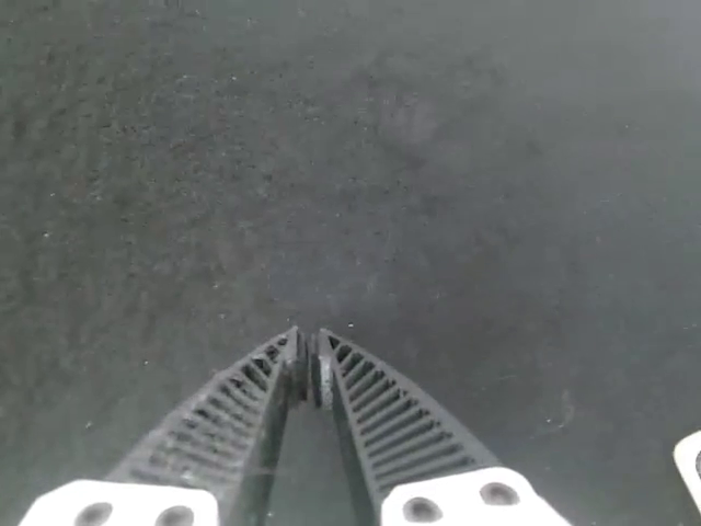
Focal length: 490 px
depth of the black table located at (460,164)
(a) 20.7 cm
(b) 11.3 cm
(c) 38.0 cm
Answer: (a)
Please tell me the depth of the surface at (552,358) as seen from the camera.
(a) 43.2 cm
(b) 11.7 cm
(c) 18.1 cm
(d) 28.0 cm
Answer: (c)
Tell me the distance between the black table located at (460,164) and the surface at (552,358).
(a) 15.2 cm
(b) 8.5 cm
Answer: (b)
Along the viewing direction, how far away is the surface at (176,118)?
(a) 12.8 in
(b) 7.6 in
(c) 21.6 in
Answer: (b)
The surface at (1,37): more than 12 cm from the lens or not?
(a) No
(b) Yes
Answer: (b)
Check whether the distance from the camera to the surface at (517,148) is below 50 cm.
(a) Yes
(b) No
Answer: (a)
